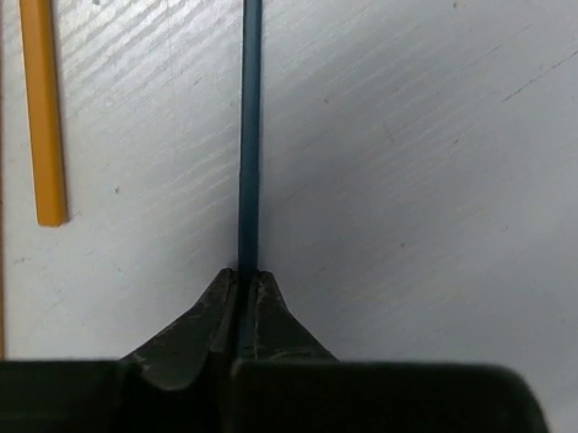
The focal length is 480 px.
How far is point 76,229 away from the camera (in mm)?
140

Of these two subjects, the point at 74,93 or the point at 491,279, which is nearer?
the point at 74,93

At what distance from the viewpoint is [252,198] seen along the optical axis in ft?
0.461

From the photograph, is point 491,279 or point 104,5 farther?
point 491,279

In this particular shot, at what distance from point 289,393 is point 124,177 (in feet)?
0.381

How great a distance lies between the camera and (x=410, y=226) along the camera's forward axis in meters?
0.148

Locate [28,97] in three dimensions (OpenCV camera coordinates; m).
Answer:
(-0.069, -0.031, 0.124)

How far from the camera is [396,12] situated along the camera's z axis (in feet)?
0.419

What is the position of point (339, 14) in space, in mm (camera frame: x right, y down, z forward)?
(13, -53, 127)

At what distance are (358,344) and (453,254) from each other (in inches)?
1.66

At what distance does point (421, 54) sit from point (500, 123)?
0.031 meters

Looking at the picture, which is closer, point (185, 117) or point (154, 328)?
point (185, 117)

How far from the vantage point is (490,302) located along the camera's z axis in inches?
6.25

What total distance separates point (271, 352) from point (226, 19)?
0.285 feet

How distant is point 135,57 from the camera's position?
126 mm

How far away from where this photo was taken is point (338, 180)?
141 mm

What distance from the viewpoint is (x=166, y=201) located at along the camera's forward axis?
140 millimetres

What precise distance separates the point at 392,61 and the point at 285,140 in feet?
0.116

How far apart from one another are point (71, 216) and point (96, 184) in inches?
0.51

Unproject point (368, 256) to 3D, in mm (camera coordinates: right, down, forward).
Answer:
(25, 13, 150)

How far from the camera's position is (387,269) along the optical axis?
5.99 inches
